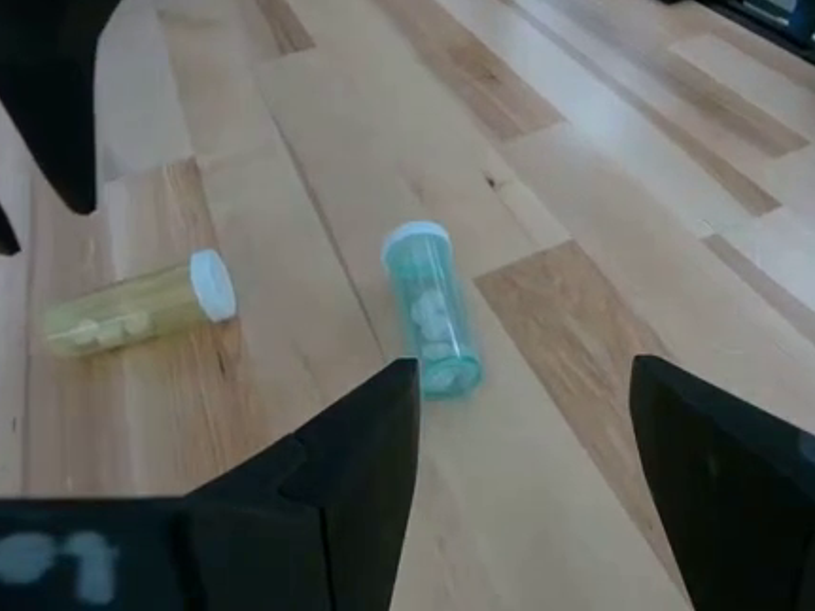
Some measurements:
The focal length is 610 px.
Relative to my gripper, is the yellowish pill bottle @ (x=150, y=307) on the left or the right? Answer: Left
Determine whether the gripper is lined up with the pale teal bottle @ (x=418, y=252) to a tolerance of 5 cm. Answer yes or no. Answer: Yes
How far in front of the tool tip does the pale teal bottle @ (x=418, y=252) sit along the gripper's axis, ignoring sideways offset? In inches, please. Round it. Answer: 5 in
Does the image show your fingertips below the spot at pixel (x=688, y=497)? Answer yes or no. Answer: No
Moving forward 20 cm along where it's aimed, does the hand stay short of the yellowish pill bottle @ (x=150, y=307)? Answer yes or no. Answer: No
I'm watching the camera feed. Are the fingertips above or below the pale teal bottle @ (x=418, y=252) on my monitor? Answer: Below
